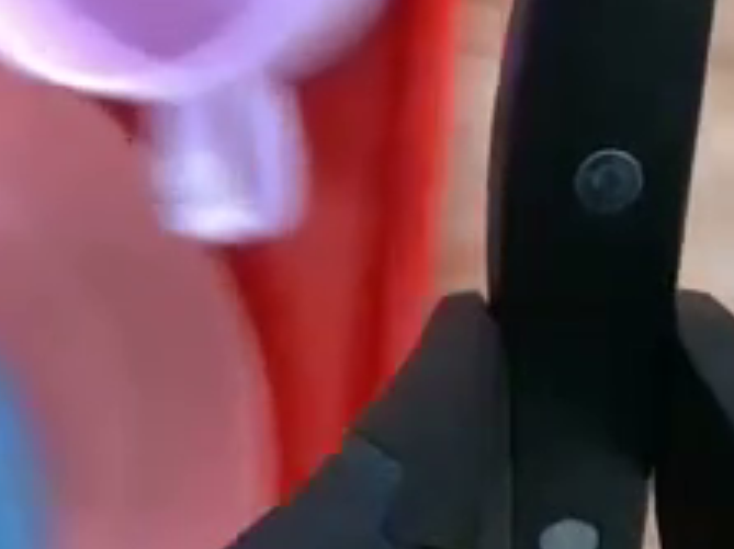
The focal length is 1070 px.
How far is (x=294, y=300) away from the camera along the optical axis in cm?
31.0

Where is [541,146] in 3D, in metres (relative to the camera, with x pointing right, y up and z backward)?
(0.015, 0.011, -0.089)

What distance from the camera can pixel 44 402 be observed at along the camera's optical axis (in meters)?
0.324

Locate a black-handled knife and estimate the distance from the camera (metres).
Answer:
(597, 50), 0.086 metres

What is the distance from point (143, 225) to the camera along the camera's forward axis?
11.77 inches

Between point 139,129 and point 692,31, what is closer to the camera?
point 692,31

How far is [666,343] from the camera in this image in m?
0.092

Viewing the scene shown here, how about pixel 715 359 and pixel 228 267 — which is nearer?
pixel 715 359

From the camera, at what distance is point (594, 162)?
8.9cm

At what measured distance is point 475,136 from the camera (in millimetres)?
290

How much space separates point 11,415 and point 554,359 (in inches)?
9.49

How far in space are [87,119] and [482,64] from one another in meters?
0.108

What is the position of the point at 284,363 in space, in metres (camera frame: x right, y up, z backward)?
(-0.023, -0.025, -0.313)

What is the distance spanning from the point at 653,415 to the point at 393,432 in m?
0.029

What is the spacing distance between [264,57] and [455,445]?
0.148 metres

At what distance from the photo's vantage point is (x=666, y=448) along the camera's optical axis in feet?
0.293

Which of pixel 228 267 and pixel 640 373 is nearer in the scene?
pixel 640 373

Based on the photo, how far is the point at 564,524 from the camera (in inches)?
3.98
